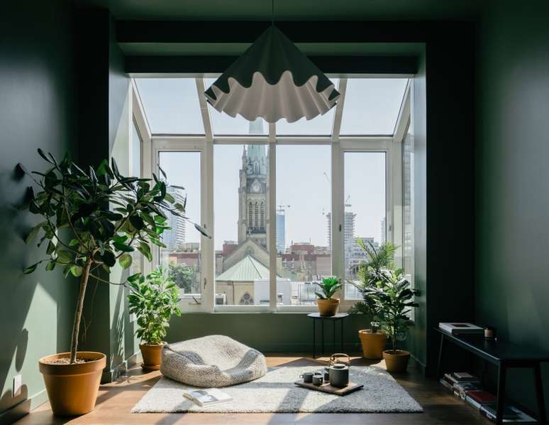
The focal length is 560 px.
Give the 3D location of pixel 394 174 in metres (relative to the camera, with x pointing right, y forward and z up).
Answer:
(1.30, 6.12, 0.41)

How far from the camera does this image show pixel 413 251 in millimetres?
5250

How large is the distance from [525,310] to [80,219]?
292cm

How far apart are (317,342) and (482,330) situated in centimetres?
201

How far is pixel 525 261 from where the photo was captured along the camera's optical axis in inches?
148

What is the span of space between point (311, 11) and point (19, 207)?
2.79 meters

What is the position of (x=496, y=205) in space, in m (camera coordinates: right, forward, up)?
(1.70, 4.30, 0.05)

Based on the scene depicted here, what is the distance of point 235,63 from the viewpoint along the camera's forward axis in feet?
9.14

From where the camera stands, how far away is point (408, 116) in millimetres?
5754

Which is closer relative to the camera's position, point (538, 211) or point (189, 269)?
point (538, 211)

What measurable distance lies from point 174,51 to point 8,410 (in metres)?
3.26

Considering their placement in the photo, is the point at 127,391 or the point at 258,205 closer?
the point at 127,391

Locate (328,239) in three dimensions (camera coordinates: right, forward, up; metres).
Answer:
(0.60, 6.17, -0.30)

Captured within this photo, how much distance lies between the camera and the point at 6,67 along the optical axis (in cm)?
335

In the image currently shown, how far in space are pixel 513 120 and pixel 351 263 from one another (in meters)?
2.62

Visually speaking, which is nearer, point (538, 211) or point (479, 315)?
point (538, 211)

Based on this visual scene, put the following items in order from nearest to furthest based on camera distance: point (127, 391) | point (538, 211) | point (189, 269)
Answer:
point (538, 211), point (127, 391), point (189, 269)

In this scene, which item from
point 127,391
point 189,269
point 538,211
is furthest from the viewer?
point 189,269

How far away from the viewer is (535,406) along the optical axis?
354cm

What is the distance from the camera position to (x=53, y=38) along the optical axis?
4.11 metres

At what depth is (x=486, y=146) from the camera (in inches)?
178

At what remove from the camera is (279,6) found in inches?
181

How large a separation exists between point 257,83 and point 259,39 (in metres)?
0.35
